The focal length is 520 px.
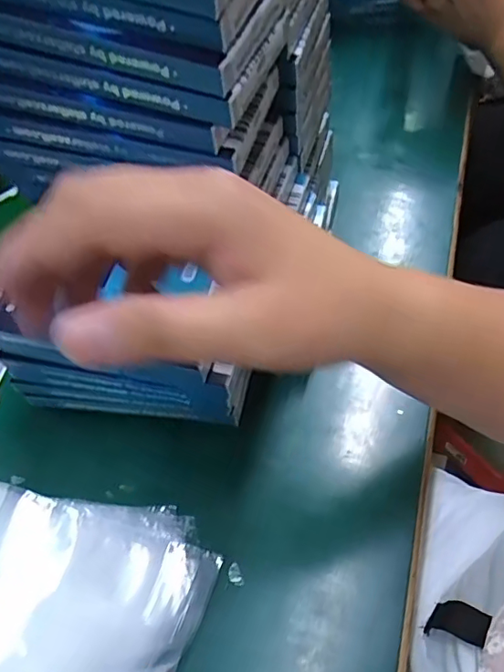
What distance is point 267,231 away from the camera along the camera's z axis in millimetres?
187

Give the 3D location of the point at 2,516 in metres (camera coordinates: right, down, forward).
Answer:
(-0.143, 0.110, 0.321)

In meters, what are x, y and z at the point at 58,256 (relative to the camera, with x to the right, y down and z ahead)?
(-0.056, -0.020, 0.188)

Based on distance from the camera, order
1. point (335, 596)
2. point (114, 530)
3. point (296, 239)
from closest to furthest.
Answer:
1. point (296, 239)
2. point (335, 596)
3. point (114, 530)

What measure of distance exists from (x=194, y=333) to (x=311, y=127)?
0.23 m

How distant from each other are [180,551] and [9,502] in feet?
0.35

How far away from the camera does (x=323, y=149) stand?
1.411 feet

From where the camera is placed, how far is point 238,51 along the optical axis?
0.26 meters

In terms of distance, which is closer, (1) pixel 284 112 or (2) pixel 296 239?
(2) pixel 296 239

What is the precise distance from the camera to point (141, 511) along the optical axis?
0.31m

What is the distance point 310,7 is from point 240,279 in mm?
219

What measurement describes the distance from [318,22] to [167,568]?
0.32m

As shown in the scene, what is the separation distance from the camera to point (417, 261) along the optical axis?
0.42 metres

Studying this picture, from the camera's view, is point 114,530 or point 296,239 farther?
point 114,530

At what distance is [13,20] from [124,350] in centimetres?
17.3

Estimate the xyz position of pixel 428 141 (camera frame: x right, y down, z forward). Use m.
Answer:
(0.180, -0.181, 0.555)

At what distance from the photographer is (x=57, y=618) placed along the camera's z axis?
283mm

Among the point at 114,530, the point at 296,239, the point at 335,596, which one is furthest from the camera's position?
the point at 114,530

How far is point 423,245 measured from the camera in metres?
0.43

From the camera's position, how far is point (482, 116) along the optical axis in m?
0.56

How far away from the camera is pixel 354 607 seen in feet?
0.87

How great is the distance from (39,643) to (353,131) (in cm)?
47.2
